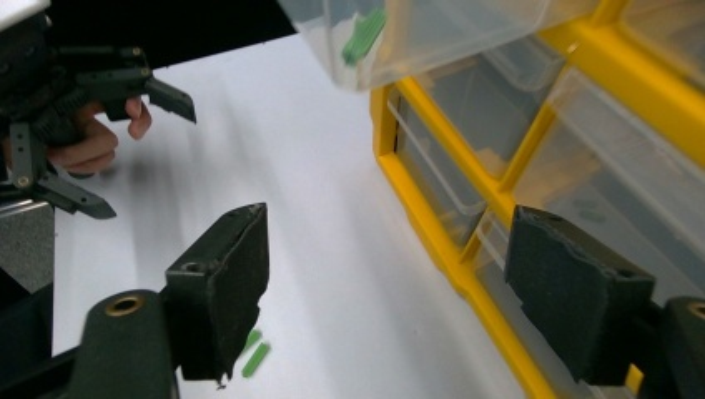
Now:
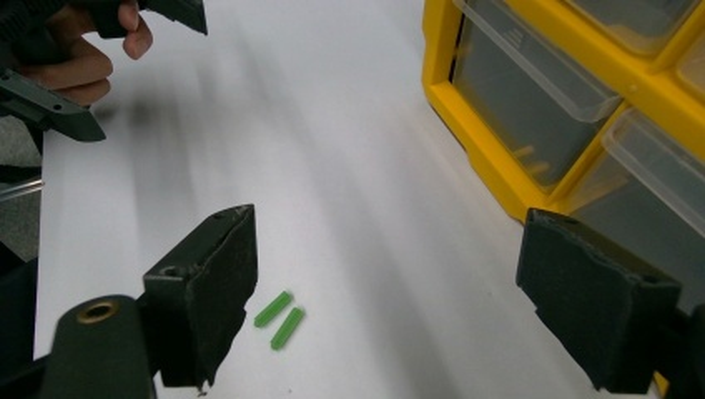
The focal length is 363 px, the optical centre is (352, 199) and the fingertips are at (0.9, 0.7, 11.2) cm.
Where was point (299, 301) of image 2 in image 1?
[266, 337]
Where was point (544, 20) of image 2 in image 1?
[442, 138]
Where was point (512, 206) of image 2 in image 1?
[437, 260]
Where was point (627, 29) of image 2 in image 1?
[492, 152]
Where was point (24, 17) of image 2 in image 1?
[54, 120]
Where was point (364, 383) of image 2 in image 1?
out of view
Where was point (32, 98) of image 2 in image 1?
[65, 193]
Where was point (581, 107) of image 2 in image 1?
[464, 205]
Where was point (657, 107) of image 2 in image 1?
[502, 216]
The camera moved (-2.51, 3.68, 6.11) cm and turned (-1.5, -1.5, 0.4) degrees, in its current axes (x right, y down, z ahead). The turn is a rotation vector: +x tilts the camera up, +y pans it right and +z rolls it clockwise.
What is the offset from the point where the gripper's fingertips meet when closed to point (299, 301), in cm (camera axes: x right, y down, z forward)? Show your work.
Match in image 1: (266, 337)
Lens distortion: small
Corrected for the turn = (266, 337) rotated by (1.5, 1.5, -0.4) degrees = (278, 326)
Shift in y = 326 - 301 = 25 px
Pixels from centre = 326 - 199 = 127 px
Depth = (focal length * move down - pixels from centre * move ahead) / shift = (363 * 3.68 - 127 * 6.11) / 25 = (1335.84 - 775.97) / 25 = 559.87 / 25 = 22.4 cm
Right of the camera = (x - centre x) * depth / focal length = (299 - 352) * 22.4 / 363 = -3.3 cm
Down from the camera = (y - centre y) * depth / focal length = (301 - 199) * 22.4 / 363 = 6.3 cm
From the fingertips = (right, down, depth) - fingertips = (-3.3, 6.3, 22.4) - (0.9, 0.7, 11.2) = (-4.2, 5.6, 11.2) cm
Would closing now pinch that exact spot? no
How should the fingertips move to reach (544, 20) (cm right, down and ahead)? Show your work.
Match in image 1: (442, 138)
Lens distortion: small
Corrected for the turn = (442, 138) rotated by (1.5, 1.5, -0.4) degrees = (452, 127)
Shift in y = 127 - 20 = 107 px
Pixels from centre = 127 - 199 = -72 px
Depth = (focal length * move down - pixels from centre * move ahead) / shift = (363 * 3.68 - (-72) * 6.11) / 107 = (1335.84 - (-439.92)) / 107 = 1775.76 / 107 = 16.6 cm
Right of the camera ≈ 8.9 cm
Down from the camera ≈ -8.3 cm
From the fingertips = (right, down, depth) - fingertips = (8.9, -8.3, 16.6) - (0.9, 0.7, 11.2) = (8.0, -9.0, 5.4) cm
Would closing now pinch that exact spot? no
